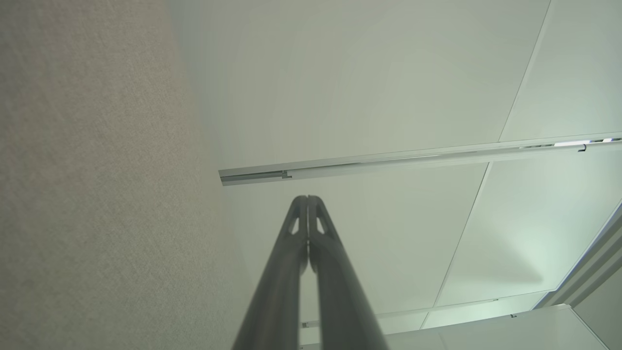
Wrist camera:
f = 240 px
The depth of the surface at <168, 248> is 25.1 cm.
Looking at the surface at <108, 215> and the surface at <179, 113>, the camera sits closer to the surface at <108, 215>.
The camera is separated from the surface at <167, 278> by 24.2 cm.
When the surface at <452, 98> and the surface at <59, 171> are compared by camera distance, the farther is the surface at <452, 98>.
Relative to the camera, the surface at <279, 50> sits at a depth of 42.0 cm.
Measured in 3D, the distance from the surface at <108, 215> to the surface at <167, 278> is 9.9 cm.
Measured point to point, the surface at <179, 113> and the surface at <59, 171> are 19.8 cm apart.
